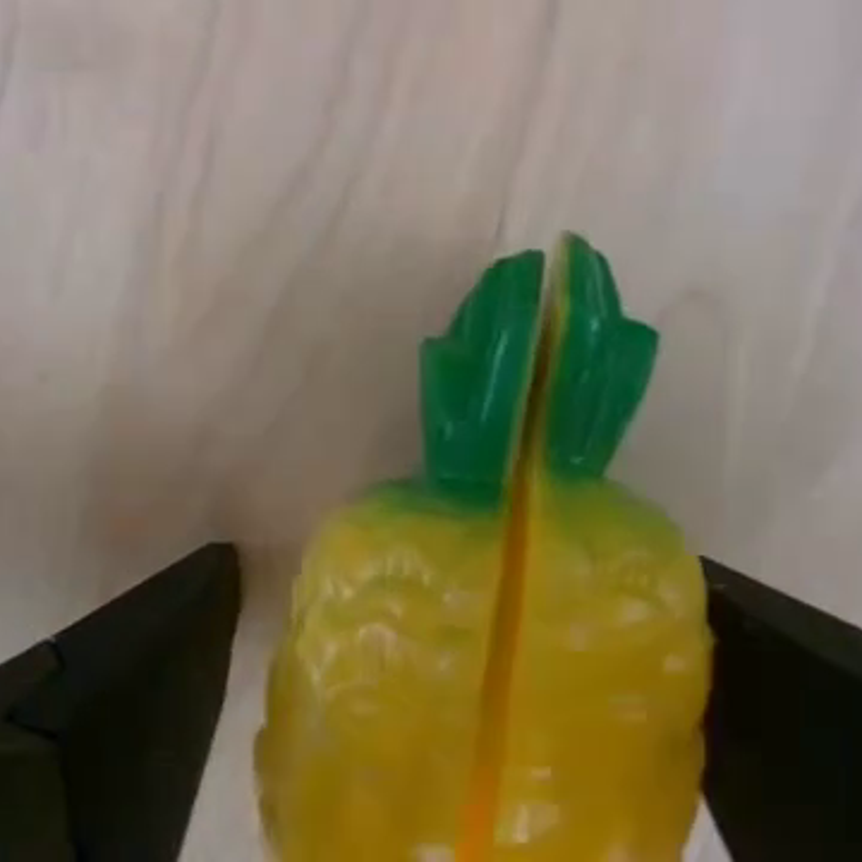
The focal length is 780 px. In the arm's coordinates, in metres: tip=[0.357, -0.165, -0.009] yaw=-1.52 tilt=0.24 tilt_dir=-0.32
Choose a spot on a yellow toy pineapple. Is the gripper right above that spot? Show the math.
Yellow toy pineapple: pixel (496, 647)
Going straight down, the gripper lands at: (419, 574)
Offset right in the image ≈ -0.001 m
Offset up in the image ≈ 0.007 m (measured in the arm's xy plane; from this camera angle, the point appears below the landing spot)
Image right, in the arm's axes = (cos(yaw), sin(yaw)) = (cos(-1.52), sin(-1.52)) = (0.051, -0.999)
Image up, in the arm's axes = (-sin(yaw), cos(yaw)) = (0.999, 0.051)
Move = offset right · image right + offset up · image up = -0.001 · (0.051, -0.999) + 0.007 · (0.999, 0.051) = (0.007, 0.001) m
Goal = tip + move = (0.357, -0.165) + (0.007, 0.001) = (0.364, -0.164) m
Distance to move = √(0.007² + 0.001²) = 0.007 m
Lined up (within 0.02 m)? 0.007 < 0.02, so yes
